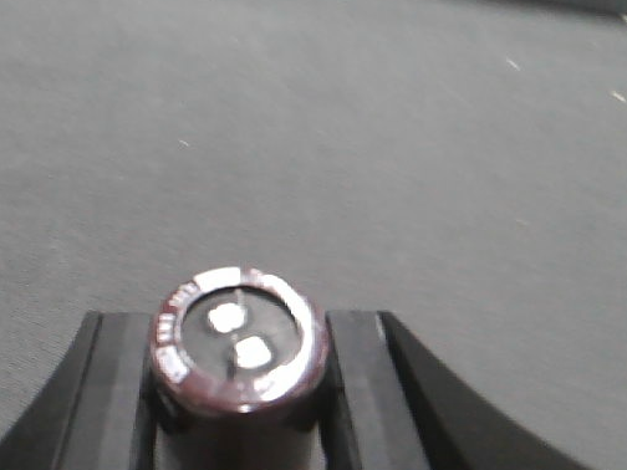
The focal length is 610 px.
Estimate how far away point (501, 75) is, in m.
0.602
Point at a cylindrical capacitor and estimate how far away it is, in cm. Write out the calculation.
Pixel: (239, 343)
Opposite edges: (157, 387), (317, 387)
Span in the image = 317 - 157 = 160 px
Physical span: about 2.5 cm
Distance from the camera = focal length * physical span / span in the image = 610 * 2.5 / 160 = 9.5 cm
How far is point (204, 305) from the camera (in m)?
0.105
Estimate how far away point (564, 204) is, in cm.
45.2
